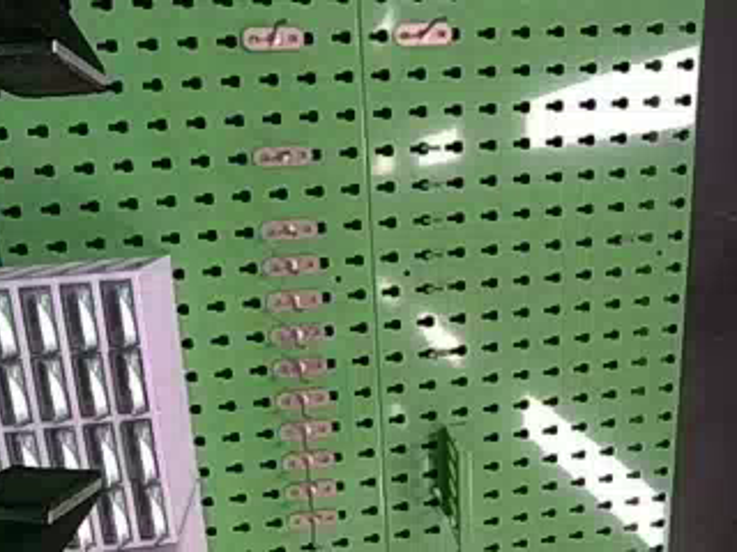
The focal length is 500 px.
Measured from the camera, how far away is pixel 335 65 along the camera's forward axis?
2.152 ft

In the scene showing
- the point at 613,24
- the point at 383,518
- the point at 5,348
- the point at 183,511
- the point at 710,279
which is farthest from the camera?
the point at 710,279

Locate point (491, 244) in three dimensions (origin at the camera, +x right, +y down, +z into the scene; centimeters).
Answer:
(17.9, -4.5, 73.8)

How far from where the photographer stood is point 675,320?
0.804 m

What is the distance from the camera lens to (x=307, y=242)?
68.9cm

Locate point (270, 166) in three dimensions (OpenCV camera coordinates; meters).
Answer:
(-0.132, -0.147, 0.661)

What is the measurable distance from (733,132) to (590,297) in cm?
37.7

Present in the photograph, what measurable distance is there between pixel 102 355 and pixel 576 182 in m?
0.667

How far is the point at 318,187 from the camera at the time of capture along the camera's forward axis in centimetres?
70.1

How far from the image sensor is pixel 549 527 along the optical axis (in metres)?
0.832

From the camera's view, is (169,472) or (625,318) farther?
(625,318)

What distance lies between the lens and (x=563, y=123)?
28.34 inches

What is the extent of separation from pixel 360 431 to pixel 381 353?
0.413 feet

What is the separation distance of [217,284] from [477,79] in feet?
1.495

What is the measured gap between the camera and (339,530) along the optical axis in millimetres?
770

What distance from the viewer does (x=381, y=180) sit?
690 millimetres

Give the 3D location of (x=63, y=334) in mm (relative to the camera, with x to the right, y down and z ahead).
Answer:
(-324, 62, 507)

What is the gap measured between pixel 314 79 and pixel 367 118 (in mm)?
92

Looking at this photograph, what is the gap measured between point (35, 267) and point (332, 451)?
48.1 centimetres

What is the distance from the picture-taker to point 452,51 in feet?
2.224

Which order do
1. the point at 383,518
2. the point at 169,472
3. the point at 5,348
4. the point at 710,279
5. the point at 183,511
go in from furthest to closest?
the point at 710,279, the point at 383,518, the point at 183,511, the point at 169,472, the point at 5,348

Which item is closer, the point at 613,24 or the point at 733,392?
the point at 613,24

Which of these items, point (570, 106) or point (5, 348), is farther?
point (570, 106)
